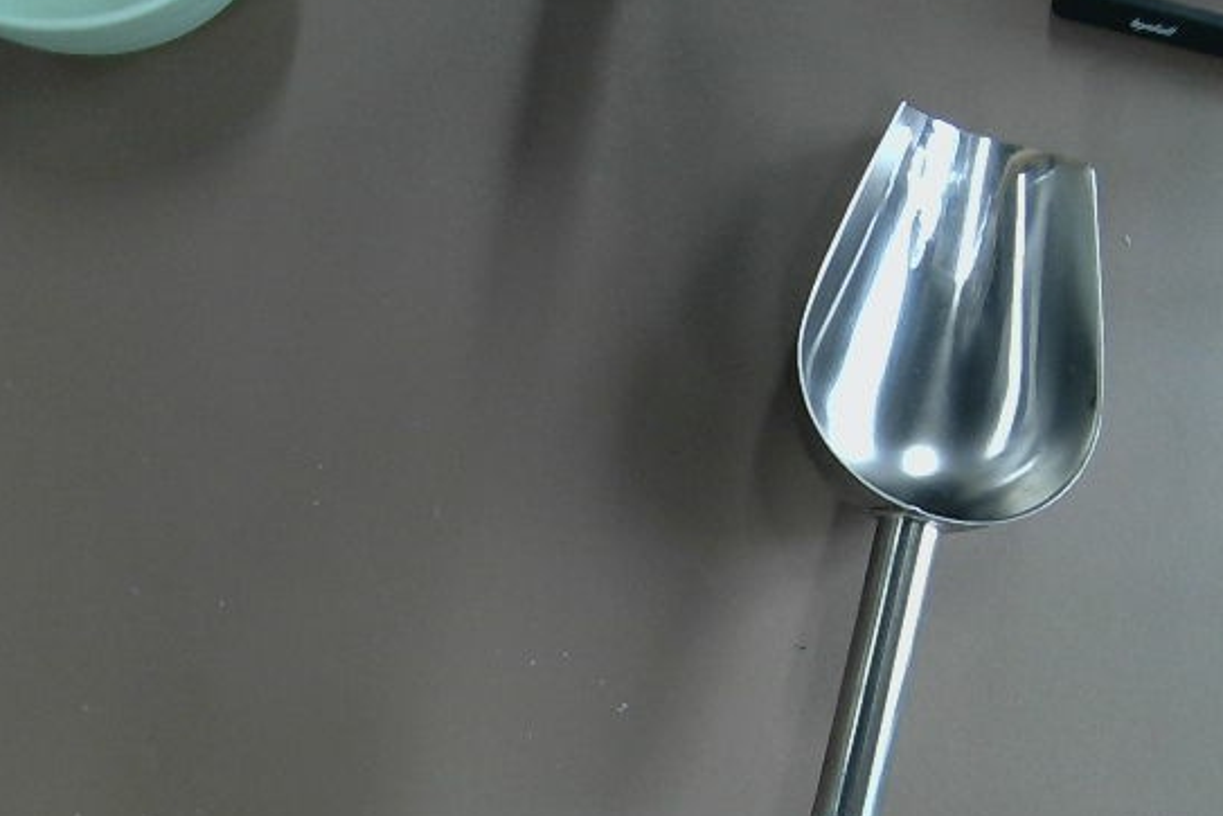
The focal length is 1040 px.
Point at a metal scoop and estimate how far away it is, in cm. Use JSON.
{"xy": [951, 343], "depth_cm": 33.6}
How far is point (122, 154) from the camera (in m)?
0.339
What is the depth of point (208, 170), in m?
0.341
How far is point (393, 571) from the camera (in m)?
0.340
